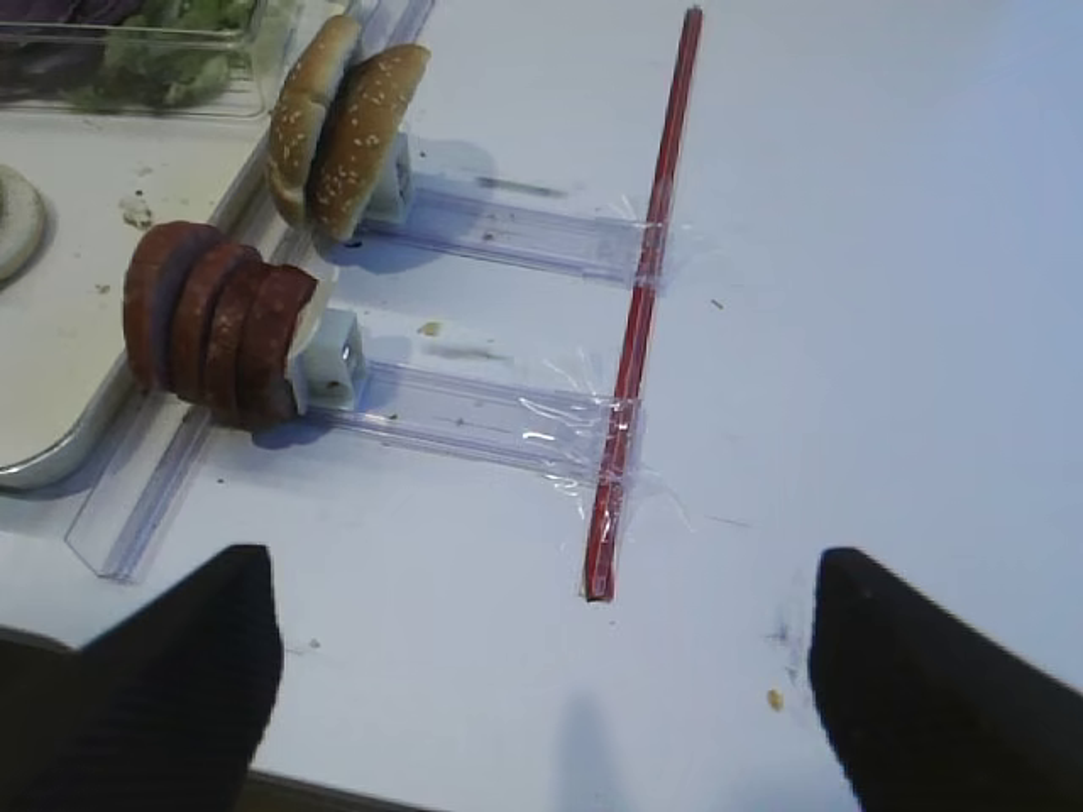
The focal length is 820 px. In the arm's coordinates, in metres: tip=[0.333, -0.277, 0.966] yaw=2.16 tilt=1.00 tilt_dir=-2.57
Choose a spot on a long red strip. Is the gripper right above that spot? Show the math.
Long red strip: pixel (599, 584)
Spot straight below the gripper: (527, 807)
Gap right in the picture: about 0.024 m
Gap up in the picture: about 0.073 m
Picture right, in the arm's axes = (cos(yaw), sin(yaw)) = (cos(2.16), sin(2.16)) = (-0.556, 0.831)
Picture up, in the arm's axes = (-sin(yaw), cos(yaw)) = (-0.831, -0.556)
Move = gap right * picture right + gap up * picture up = 0.024 * (-0.556, 0.831) + 0.073 * (-0.831, -0.556) = (-0.074, -0.021) m
Target = tip + move = (0.333, -0.277) + (-0.074, -0.021) = (0.259, -0.298) m
Length of the move = sqrt((-0.074)^2 + (-0.021)^2) = 0.077 m
Lined up (within 0.02 m)? 0.077 >= 0.02, so no
